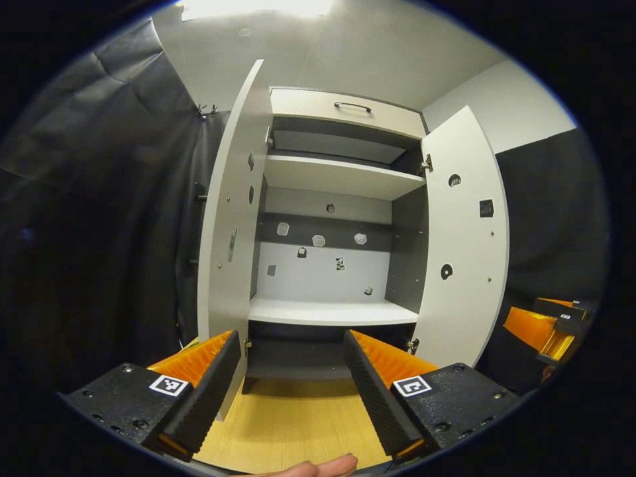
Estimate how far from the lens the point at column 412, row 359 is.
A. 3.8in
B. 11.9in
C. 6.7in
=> A. 3.8in
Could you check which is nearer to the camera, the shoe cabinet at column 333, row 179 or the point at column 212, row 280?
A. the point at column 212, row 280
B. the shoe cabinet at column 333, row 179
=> A. the point at column 212, row 280
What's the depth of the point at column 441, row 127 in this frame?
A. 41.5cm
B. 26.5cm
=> A. 41.5cm
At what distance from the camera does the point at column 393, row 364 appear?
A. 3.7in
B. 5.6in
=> A. 3.7in
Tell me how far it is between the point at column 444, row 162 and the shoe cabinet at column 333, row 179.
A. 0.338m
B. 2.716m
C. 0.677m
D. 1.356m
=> A. 0.338m
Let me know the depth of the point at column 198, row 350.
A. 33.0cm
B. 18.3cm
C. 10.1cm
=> C. 10.1cm
